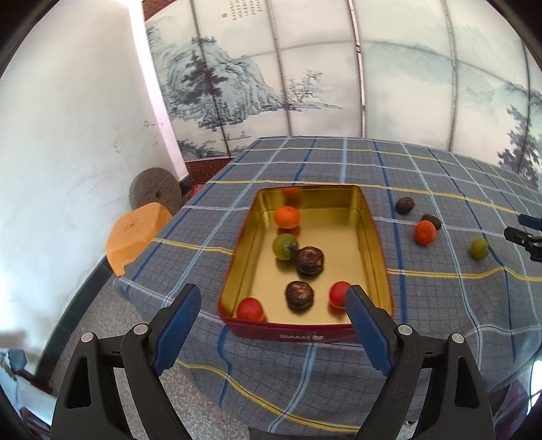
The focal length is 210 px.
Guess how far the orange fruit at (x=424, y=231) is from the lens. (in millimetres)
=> Estimated at 251 millimetres.
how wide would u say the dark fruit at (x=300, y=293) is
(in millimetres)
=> Close to 32 millimetres.
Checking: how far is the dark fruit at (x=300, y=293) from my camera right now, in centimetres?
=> Roughly 22.6 centimetres.
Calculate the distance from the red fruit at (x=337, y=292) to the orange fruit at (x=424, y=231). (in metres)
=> Straight line: 0.173 metres.
